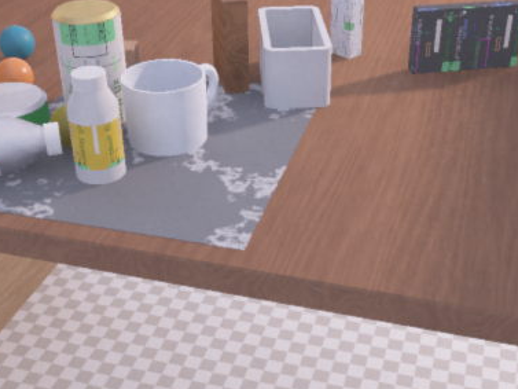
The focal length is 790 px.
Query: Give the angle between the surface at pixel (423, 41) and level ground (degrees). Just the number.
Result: 90
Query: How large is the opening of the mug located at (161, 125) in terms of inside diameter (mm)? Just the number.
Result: 77
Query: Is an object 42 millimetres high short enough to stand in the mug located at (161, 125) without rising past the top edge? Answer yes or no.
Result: Yes.
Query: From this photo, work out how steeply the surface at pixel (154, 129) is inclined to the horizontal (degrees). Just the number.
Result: 89
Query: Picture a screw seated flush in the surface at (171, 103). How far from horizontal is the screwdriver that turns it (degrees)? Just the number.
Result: 0
